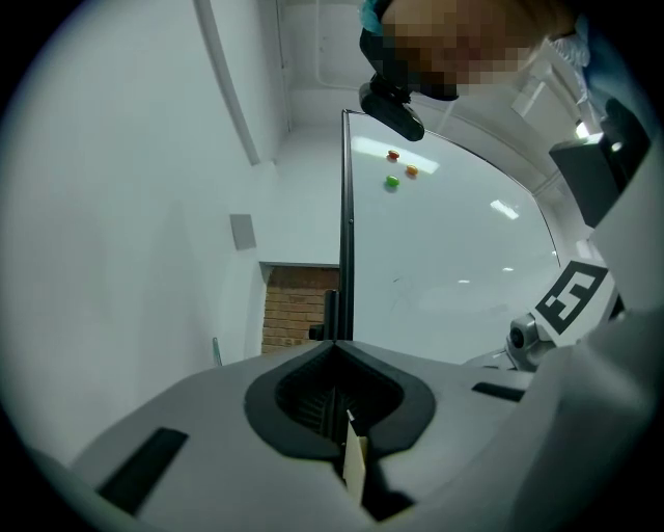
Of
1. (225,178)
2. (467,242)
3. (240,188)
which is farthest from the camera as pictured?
(240,188)

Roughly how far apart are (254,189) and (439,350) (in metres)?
1.171

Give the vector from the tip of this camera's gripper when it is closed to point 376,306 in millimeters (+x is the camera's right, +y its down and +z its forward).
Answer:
(52, 2, 99)

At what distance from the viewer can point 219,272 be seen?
2.394 feet

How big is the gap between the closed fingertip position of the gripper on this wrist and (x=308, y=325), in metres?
0.941

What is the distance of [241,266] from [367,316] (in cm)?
88.6

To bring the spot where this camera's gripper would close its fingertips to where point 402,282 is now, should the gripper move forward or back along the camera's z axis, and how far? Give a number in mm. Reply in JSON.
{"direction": "forward", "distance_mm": 113}

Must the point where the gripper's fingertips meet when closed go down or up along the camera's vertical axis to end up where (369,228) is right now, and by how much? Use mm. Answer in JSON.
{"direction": "up", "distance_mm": 115}

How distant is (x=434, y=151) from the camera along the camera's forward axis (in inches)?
14.02

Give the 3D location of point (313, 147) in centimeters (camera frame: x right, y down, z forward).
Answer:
(-18.5, -115.2, 129.5)

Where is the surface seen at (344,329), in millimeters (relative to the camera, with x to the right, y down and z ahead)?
(15, 82, 191)

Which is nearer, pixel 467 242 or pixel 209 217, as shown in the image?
pixel 467 242

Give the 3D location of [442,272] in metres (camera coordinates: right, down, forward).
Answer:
(0.187, 0.011, 0.236)

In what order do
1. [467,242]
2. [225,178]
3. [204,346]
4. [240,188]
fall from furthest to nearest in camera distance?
[240,188] > [225,178] > [204,346] > [467,242]

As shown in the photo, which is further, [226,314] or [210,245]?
[226,314]

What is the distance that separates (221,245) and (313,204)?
673 millimetres

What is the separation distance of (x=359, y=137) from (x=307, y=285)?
888 mm

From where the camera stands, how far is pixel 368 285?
21.7 centimetres

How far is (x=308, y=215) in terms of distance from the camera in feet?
3.476

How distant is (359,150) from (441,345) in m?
0.418

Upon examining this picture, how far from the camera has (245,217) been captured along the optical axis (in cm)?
80.9

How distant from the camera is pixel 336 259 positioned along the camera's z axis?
3.245ft

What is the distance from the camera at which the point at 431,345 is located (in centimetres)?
19.9

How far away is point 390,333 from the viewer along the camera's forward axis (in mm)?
200

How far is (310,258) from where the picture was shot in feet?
3.217

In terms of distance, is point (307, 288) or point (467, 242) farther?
point (307, 288)

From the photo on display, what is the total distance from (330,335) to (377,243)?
0.150m
